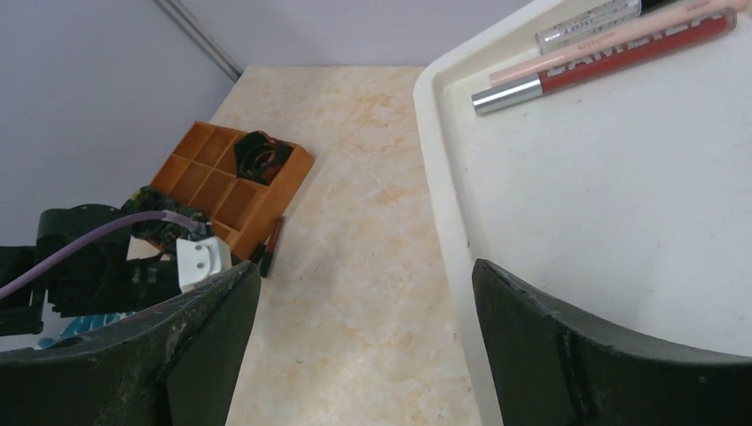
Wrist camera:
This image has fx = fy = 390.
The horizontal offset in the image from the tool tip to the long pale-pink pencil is 0.155 meters right.
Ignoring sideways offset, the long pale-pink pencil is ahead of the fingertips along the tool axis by 0.136 meters.
